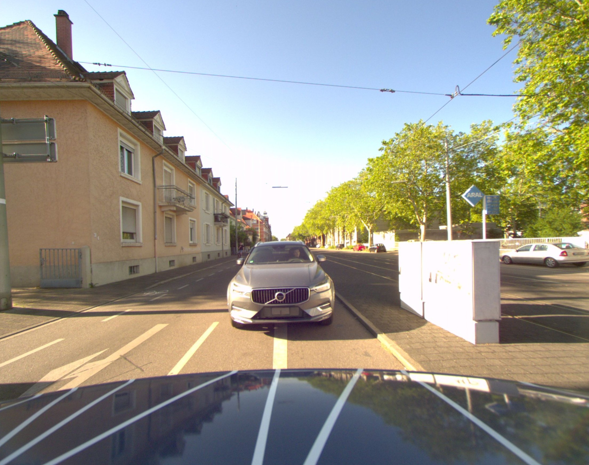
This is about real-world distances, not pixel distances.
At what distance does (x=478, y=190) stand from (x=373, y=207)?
13.5 meters

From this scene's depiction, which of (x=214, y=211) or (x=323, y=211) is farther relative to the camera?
(x=323, y=211)

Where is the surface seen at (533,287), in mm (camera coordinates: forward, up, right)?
(8150, -1755, 7498)

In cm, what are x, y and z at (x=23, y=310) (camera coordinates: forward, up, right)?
(600, -210, -740)

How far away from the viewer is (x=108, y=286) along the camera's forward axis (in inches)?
373

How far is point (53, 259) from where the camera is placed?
852 cm

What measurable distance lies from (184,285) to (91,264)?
3526 mm

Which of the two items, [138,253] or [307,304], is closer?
[307,304]

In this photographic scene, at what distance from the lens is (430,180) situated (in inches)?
1272

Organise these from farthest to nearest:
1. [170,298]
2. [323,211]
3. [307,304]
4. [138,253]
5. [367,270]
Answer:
[323,211] → [367,270] → [138,253] → [170,298] → [307,304]

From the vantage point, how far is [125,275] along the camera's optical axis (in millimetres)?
10621

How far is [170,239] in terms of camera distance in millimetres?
15821

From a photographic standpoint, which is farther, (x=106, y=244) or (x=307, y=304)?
(x=106, y=244)

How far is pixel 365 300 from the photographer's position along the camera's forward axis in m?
6.58

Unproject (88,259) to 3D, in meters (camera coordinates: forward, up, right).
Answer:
(8.69, -1.01, -7.87)

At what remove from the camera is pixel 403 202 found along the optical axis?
34.7 metres

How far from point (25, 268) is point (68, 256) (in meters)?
1.80

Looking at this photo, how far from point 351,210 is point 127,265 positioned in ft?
149

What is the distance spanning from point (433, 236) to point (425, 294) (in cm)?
4669

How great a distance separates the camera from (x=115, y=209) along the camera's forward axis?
10.3m

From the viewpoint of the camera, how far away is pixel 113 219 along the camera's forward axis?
33.4 feet

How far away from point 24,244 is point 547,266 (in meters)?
25.5

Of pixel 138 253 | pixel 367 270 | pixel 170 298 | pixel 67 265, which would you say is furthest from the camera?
pixel 367 270
